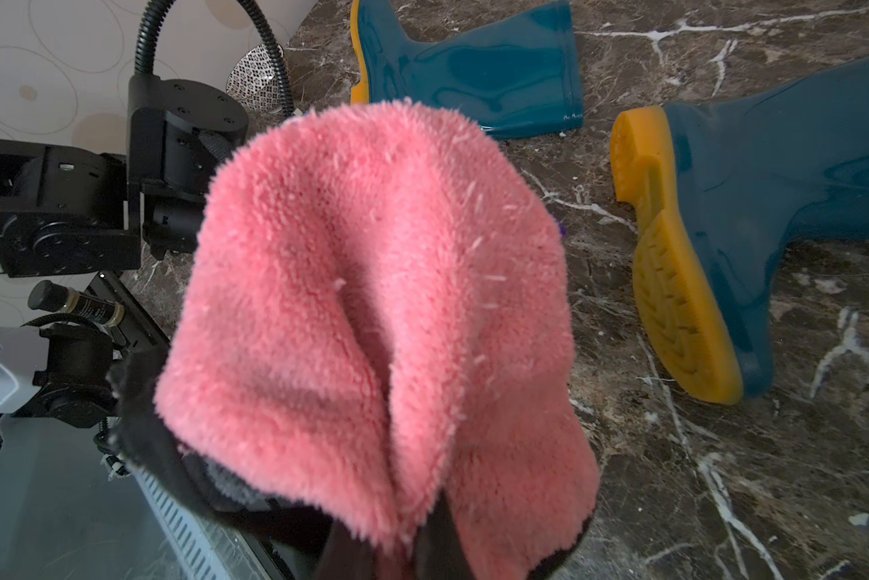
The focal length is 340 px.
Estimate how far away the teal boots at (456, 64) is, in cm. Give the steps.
Actual size ~ 27.4 cm
Edge pixels: (357, 57), (579, 73)
Apparent size = sqrt((579 - 357)**2 + (73 - 57)**2) = 223 px
Depth = focal length * actual size / apparent size = 340 * 27.4 / 223 = 41.8 cm
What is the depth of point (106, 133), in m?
0.563
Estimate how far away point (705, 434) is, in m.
0.257
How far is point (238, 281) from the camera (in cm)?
7.0
